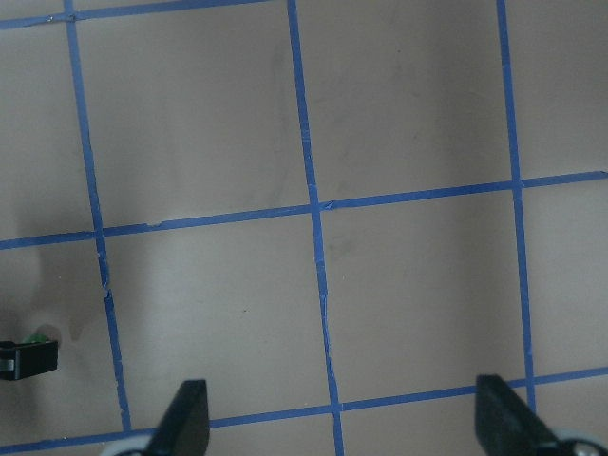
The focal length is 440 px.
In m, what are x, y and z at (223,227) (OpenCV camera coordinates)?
(-0.092, -0.003, 0.499)

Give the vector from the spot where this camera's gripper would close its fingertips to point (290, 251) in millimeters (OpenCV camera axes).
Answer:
(-29, -33, 344)

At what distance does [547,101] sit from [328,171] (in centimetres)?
26.5

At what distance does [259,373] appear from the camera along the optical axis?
0.513m

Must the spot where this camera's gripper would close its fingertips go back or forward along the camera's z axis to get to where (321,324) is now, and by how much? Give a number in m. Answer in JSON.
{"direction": "forward", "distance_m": 0.351}

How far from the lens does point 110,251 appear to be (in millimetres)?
495

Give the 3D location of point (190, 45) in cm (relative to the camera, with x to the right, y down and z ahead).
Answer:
(-12.6, -20.2, 48.2)

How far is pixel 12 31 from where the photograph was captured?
1.552ft

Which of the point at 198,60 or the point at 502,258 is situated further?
the point at 502,258

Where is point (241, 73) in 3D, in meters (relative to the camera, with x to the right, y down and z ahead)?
(-0.070, -0.173, 0.487)

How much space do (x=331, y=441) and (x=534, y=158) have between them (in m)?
0.408

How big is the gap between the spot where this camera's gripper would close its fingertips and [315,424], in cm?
39.9

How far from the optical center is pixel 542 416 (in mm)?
532

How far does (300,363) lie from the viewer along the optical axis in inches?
20.24

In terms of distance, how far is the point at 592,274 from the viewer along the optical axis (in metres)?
0.521

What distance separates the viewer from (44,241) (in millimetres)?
490

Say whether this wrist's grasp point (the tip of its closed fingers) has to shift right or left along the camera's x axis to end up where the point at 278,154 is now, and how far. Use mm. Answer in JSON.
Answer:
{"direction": "left", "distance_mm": 42}

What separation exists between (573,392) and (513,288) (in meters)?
0.152

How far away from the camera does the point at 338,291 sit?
1.673 ft

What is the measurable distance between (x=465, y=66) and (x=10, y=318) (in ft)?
1.920

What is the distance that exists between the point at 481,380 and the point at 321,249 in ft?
1.205

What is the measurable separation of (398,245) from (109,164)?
33.7 centimetres

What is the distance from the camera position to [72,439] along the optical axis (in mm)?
508
